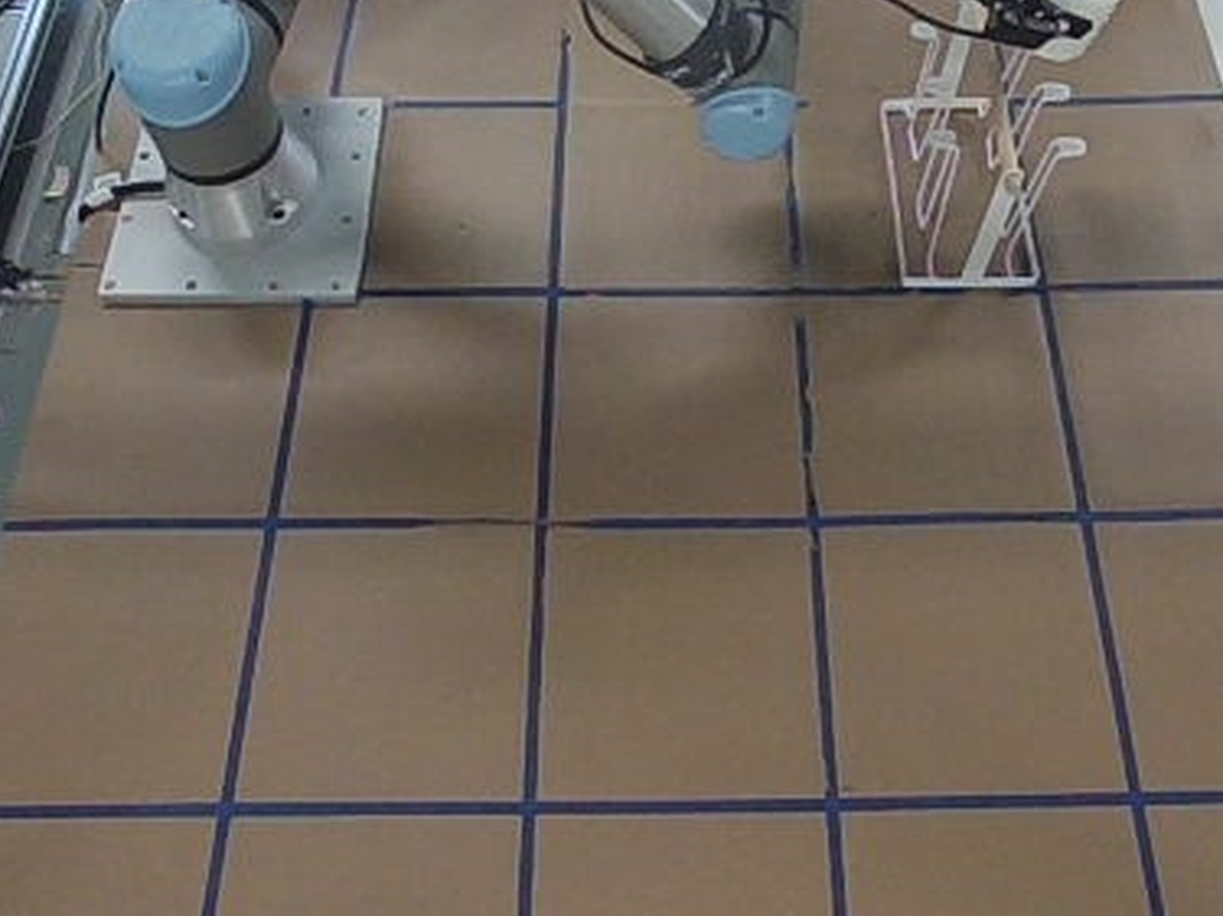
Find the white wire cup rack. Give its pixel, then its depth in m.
(960, 220), 1.207 m
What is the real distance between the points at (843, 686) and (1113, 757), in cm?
21.9
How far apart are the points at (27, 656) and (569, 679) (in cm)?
45.3
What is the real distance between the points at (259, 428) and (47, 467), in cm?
18.8
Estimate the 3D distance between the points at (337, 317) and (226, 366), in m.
0.112
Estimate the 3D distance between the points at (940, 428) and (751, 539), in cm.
20.7
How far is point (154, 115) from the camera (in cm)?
104.6
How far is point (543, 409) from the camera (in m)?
1.118
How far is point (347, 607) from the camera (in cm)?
102.9
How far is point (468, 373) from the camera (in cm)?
114.1
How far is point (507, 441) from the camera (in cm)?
110.4
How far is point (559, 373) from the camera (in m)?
1.141
